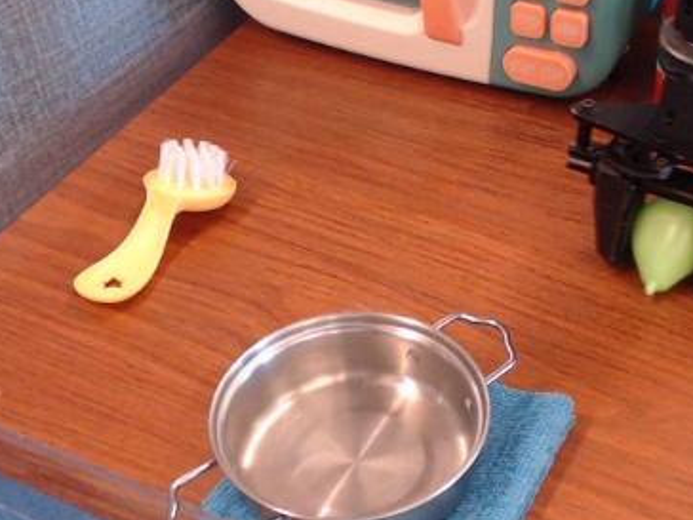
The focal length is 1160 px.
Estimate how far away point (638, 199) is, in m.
0.50
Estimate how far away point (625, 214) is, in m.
0.49
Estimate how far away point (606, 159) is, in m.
0.47
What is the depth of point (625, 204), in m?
0.48
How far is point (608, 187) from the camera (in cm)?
47.5
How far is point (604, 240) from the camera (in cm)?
49.5
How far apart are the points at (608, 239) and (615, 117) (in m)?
0.05
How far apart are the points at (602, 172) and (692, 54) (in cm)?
7.0
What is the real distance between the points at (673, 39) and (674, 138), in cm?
4.1
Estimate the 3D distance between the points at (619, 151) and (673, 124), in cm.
3.2
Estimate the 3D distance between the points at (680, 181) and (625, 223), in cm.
3.5
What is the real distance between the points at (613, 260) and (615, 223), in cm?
2.0
